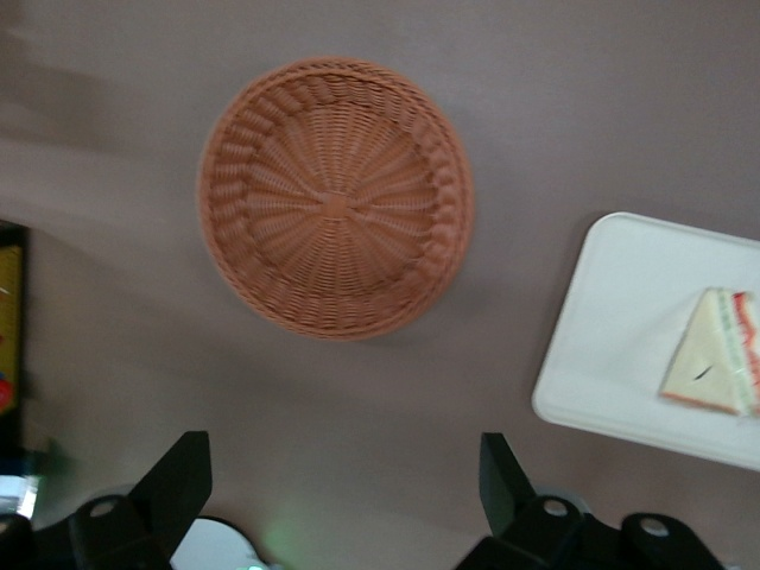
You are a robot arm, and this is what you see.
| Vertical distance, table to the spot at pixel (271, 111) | 3.2 cm. |
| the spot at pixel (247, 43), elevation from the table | 0.0 cm. |
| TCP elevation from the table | 39.4 cm. |
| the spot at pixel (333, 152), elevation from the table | 1.6 cm. |
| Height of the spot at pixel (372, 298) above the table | 2.4 cm. |
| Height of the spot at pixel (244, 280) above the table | 4.4 cm. |
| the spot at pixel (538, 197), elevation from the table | 0.0 cm. |
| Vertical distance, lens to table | 53.6 cm. |
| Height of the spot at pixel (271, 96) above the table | 4.5 cm. |
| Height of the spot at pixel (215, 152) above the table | 5.3 cm. |
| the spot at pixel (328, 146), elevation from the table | 1.5 cm. |
